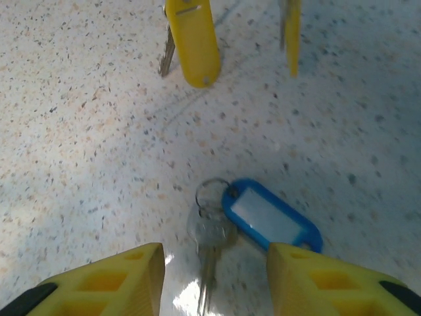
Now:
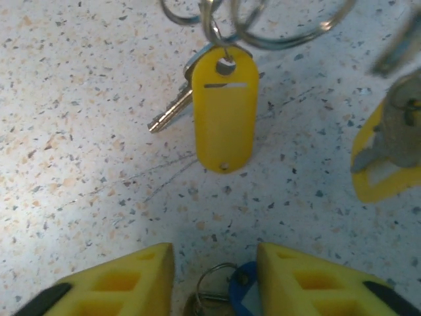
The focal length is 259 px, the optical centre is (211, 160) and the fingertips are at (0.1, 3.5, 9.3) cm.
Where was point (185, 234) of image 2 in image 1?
[191, 150]
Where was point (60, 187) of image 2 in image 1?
[103, 125]
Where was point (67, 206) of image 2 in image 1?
[109, 138]
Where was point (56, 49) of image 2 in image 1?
[96, 25]
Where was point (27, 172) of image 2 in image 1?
[81, 118]
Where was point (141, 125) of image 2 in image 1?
[158, 74]
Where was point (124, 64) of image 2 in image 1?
[145, 29]
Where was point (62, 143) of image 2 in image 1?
[104, 94]
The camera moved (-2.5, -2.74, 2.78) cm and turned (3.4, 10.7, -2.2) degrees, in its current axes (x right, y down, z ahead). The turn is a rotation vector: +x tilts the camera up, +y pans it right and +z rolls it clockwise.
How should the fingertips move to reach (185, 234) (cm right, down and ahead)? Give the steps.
In image 1: (191, 150)
Lens distortion: small
Corrected for the turn = (191, 150) rotated by (-3.4, -10.7, 2.2) degrees = (141, 164)
Shift in y = 164 - 234 = -70 px
Pixels from centre = 164 - 160 = 4 px
Depth = (focal length · move down - pixels from centre · move ahead) / shift = (259 · (-2.74) - 4 · 2.78) / (-70) = (-709.66 - 11.12) / (-70) = -720.78 / (-70) = 10.3 cm
Right of the camera = (x - centre x) · depth / focal length = (185 - 211) · 10.3 / 259 = -1.0 cm
Down from the camera = (y - centre y) · depth / focal length = (234 - 160) · 10.3 / 259 = 2.9 cm
From the fingertips = (right, down, depth) - fingertips = (-1.0, 2.9, 10.3) - (0.1, 3.5, 9.3) = (-1.1, -0.6, 1.0) cm
Would closing now pinch that exact spot? maybe
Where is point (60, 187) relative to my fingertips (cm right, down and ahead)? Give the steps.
In image 1: (103, 125)
Lens distortion: small
Corrected for the turn = (103, 125) rotated by (-3.4, -10.7, 2.2) degrees = (43, 132)
Shift in y = 132 - 187 = -55 px
Pixels from centre = 132 - 160 = -28 px
Depth = (focal length · move down - pixels from centre · move ahead) / shift = (259 · (-2.74) - (-28) · 2.78) / (-55) = (-709.66 - (-77.84)) / (-55) = -631.82 / (-55) = 11.5 cm
Right of the camera = (x - centre x) · depth / focal length = (60 - 211) · 11.5 / 259 = -6.7 cm
Down from the camera = (y - centre y) · depth / focal length = (187 - 160) · 11.5 / 259 = 1.2 cm
From the fingertips = (right, down, depth) - fingertips = (-6.7, 1.2, 11.5) - (0.1, 3.5, 9.3) = (-6.8, -2.3, 2.2) cm
Would closing now pinch that exact spot? no
